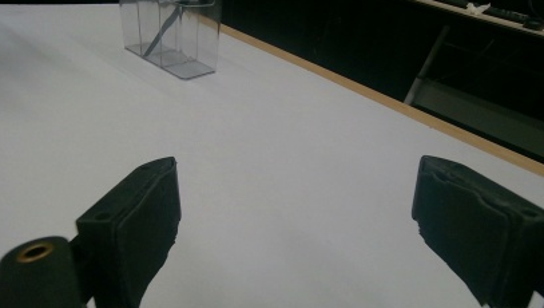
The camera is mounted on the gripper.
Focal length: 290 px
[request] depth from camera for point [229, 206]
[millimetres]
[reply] 212 millimetres
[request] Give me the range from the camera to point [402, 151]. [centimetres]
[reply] 32.3 centimetres
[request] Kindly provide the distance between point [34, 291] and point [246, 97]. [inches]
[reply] 12.7 inches
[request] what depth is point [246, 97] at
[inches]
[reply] 14.1 inches
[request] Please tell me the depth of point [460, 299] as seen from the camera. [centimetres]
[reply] 18.7 centimetres
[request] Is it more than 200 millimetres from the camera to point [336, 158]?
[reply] yes
